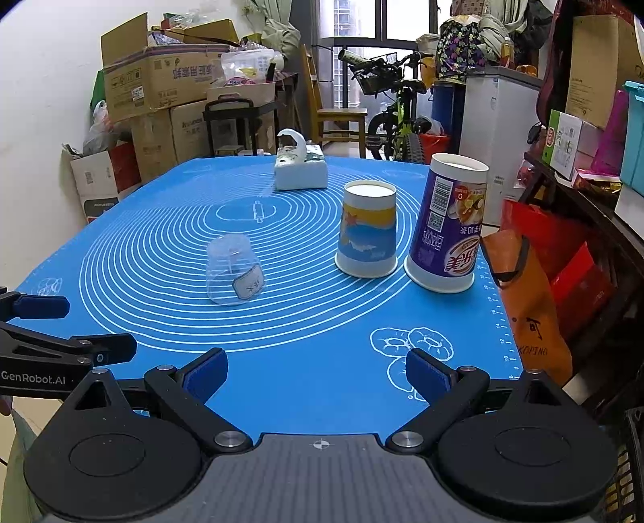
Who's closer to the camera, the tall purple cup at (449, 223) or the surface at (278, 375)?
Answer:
the surface at (278, 375)
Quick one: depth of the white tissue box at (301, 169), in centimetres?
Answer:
48.2 centimetres
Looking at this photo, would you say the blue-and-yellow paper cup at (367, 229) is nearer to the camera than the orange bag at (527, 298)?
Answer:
yes
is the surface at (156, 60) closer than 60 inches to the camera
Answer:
yes
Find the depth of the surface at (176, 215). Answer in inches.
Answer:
17.6 inches
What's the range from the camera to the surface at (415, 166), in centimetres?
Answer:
63.3 centimetres
